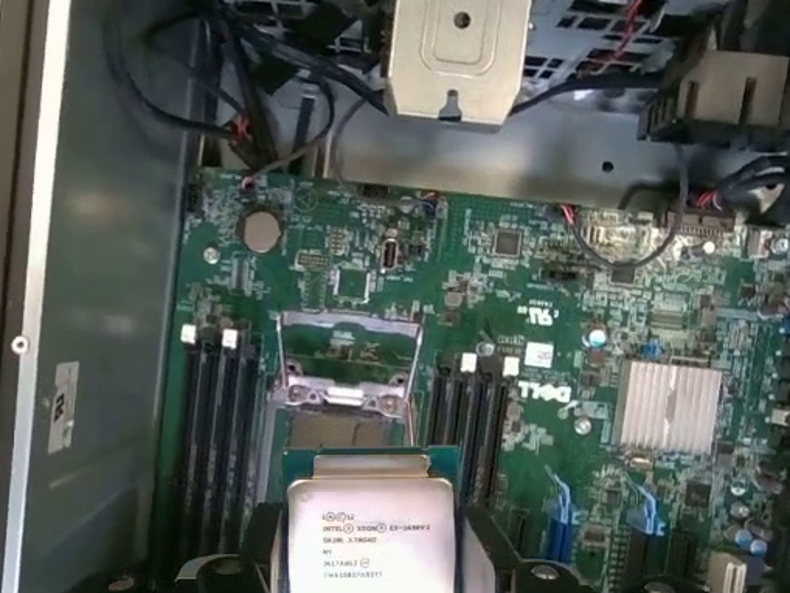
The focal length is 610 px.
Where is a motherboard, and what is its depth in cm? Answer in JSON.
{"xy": [353, 315], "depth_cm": 30.7}
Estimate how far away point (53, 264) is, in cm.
18.8
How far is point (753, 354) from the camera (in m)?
0.296
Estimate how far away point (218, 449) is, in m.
0.311
